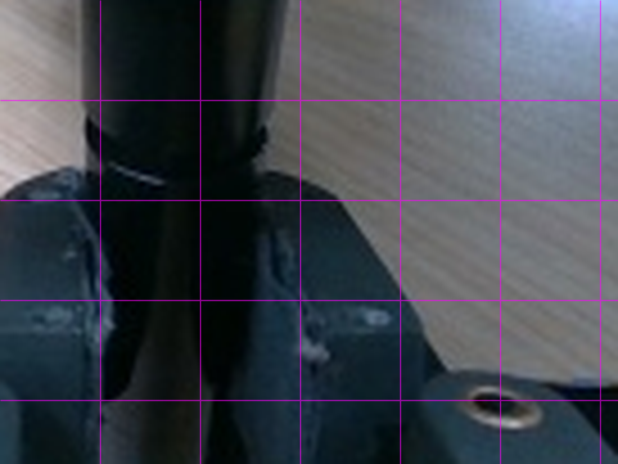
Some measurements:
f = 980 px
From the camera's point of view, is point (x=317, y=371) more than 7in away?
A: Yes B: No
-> B
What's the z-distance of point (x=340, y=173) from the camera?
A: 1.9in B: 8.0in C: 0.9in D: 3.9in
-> B
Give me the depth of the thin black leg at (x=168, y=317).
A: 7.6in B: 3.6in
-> B
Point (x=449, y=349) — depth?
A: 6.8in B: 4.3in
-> A
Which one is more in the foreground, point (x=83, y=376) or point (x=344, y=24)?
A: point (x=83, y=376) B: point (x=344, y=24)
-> A
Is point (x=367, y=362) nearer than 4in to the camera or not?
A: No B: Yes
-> B
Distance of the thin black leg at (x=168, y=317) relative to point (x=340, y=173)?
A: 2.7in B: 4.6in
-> B
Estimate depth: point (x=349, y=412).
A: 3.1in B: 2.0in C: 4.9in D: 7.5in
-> A
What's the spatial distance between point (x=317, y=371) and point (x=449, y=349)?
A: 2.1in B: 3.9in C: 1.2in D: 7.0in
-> B
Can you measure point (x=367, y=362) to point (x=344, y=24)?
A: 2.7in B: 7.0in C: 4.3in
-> B
